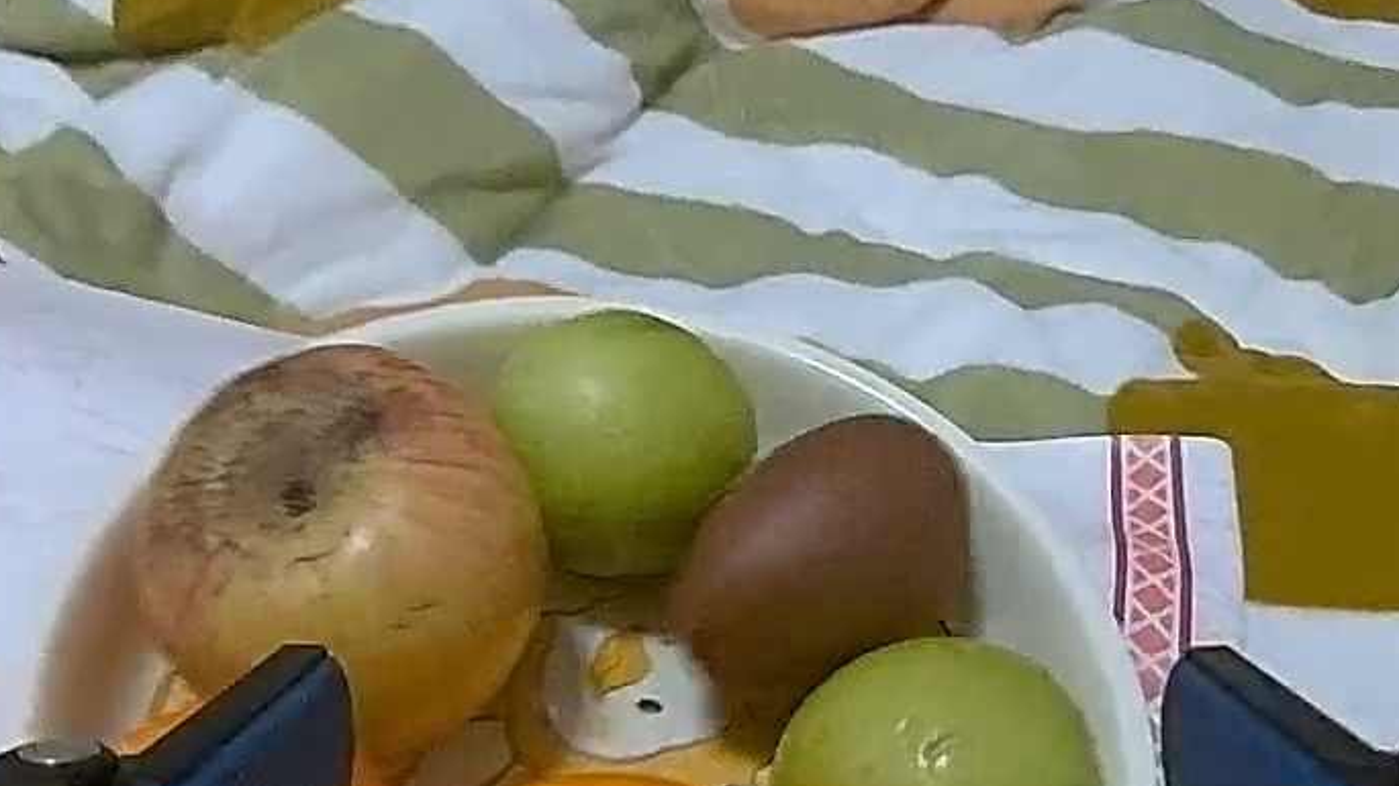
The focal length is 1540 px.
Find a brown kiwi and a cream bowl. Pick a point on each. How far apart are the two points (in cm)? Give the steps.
Brown kiwi: at (830, 556), depth ≈ 26.2 cm
Cream bowl: at (1085, 627), depth ≈ 27.8 cm
Gap in the image plane ≈ 5.2 cm
Depth gap = 27.8 - 26.2 = 1.6 cm
Distance = √(gap in the image plane² + depth gap²) = √(5.2² + 1.6²) = 5.4 cm
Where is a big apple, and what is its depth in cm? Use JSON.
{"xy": [340, 556], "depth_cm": 23.4}
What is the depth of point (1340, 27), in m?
0.859
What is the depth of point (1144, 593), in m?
0.332
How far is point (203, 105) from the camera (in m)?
0.633
